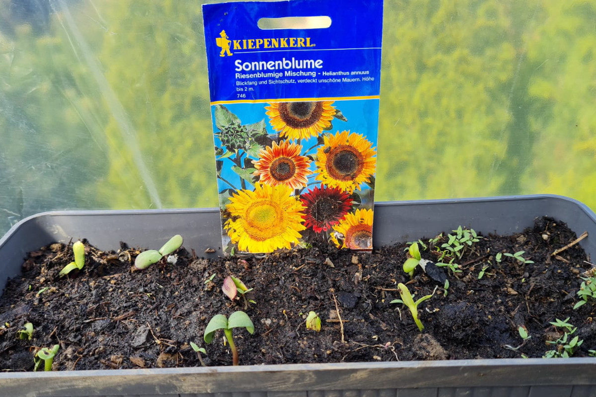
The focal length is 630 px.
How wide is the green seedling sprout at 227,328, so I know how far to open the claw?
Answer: Around 2.6 cm
